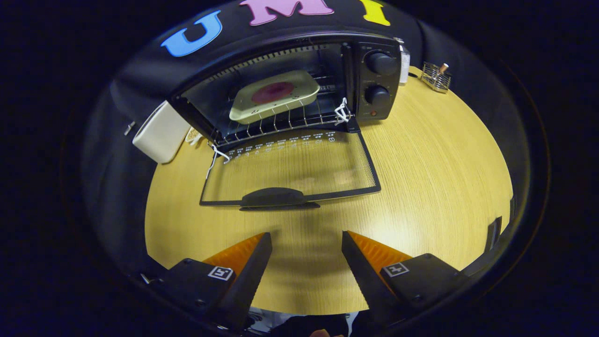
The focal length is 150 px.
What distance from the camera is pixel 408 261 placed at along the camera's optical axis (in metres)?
0.063

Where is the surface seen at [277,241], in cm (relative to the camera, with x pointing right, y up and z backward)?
(-3.9, -11.1, -20.1)

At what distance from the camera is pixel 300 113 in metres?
0.219

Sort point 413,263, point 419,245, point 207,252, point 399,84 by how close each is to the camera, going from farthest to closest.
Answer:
point 399,84, point 207,252, point 419,245, point 413,263

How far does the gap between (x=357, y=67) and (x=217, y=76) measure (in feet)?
0.575

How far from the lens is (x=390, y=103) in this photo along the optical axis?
192 millimetres

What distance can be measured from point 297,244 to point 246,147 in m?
0.214

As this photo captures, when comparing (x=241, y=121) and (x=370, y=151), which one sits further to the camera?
(x=370, y=151)

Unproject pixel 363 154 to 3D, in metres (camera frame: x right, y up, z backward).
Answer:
(0.081, 0.031, -0.197)

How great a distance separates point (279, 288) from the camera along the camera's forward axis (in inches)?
6.51

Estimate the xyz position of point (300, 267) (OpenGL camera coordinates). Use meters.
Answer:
(-0.005, -0.148, -0.178)

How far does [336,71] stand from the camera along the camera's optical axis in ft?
0.580

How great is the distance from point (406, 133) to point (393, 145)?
4.9cm

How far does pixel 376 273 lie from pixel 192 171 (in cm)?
40.7

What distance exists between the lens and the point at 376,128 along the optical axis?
0.256 meters

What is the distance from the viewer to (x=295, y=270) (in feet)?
0.579

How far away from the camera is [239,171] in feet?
0.850

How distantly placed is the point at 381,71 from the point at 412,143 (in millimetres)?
164

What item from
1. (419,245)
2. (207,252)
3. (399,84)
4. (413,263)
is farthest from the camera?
(399,84)

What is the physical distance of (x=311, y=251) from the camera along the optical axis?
0.611 feet

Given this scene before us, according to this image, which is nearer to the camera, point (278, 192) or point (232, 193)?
point (278, 192)

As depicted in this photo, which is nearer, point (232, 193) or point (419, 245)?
point (419, 245)

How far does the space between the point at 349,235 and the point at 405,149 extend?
0.200 meters
